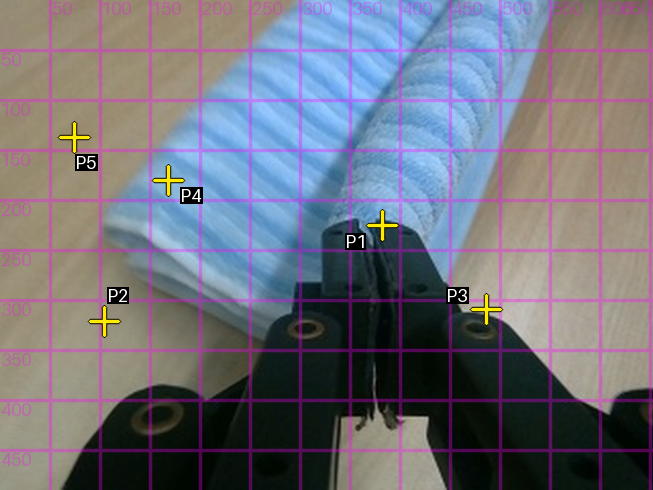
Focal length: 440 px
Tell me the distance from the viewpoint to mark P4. Around 15.8cm.
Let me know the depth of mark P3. Around 17.6cm.
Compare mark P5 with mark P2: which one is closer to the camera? Mark P2.
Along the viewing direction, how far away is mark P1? Around 11.4cm.
